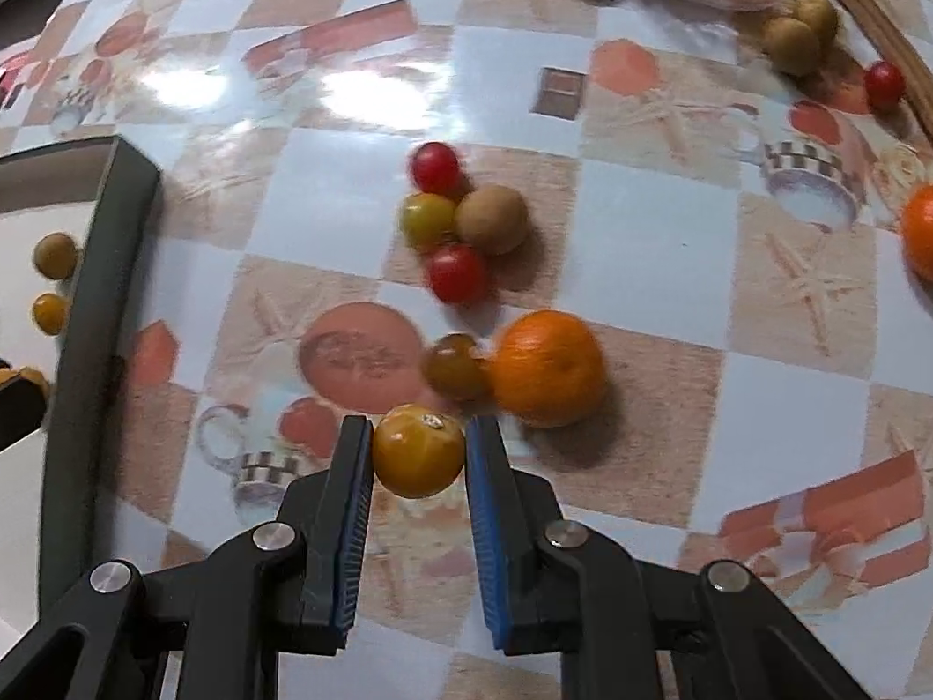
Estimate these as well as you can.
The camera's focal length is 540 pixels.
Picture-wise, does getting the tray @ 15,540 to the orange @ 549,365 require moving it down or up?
up

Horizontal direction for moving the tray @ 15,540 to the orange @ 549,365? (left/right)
right

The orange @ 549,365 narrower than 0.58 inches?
No.

